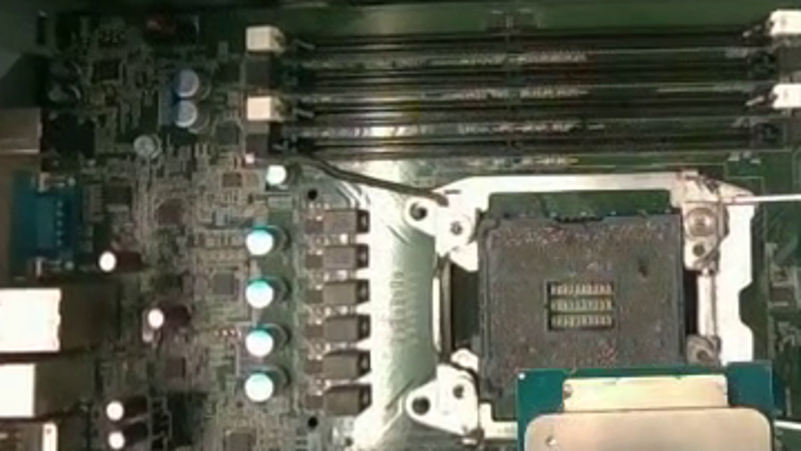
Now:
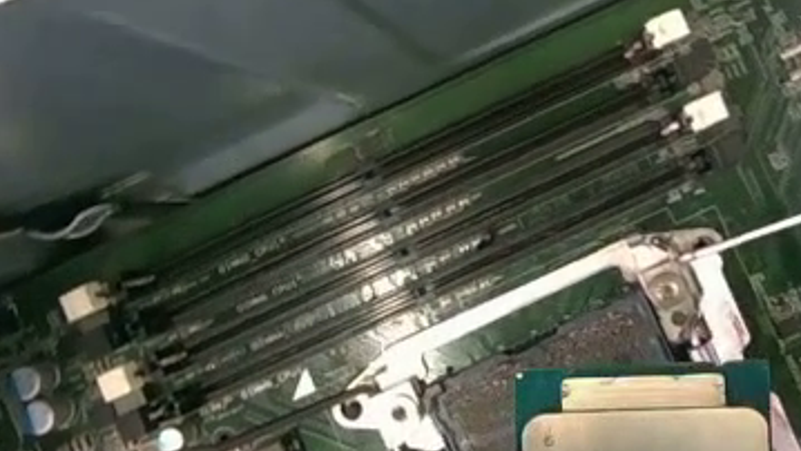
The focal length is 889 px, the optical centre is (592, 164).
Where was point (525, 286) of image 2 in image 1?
[591, 176]
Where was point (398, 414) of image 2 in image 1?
[455, 229]
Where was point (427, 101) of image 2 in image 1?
[577, 5]
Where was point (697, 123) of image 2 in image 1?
[779, 102]
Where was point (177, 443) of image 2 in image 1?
[278, 178]
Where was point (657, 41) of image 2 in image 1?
[774, 29]
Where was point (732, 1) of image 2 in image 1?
out of view
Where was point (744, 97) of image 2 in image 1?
out of view
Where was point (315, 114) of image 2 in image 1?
out of view
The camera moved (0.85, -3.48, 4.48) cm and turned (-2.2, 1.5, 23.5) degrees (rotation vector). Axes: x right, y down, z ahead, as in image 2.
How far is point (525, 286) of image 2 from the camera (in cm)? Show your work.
In image 1: (591, 176)
Lens distortion: small
Corrected for the turn = (591, 176) rotated by (2.2, -1.5, -23.5) degrees = (566, 147)
Parallax in y = 147 - 286 = -139 px
Pixels from centre = 147 - 164 = -17 px
Depth = (focal length * move down - pixels from centre * move ahead) / parallax = (889 * (-3.48) - (-17) * 4.48) / (-139) = (-3093.72 - (-76.16)) / (-139) = -3017.56 / (-139) = 21.7 cm
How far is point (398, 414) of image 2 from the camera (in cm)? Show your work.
In image 1: (455, 229)
Lens distortion: small
Corrected for the turn = (455, 229) rotated by (2.2, -1.5, -23.5) degrees = (463, 250)
Parallax in y = 250 - 414 = -164 px
Pixels from centre = 250 - 164 = 86 px
Depth = (focal length * move down - pixels from centre * move ahead) / parallax = (889 * (-3.48) - 86 * 4.48) / (-164) = (-3093.72 - 385.28) / (-164) = -3479 / (-164) = 21.2 cm
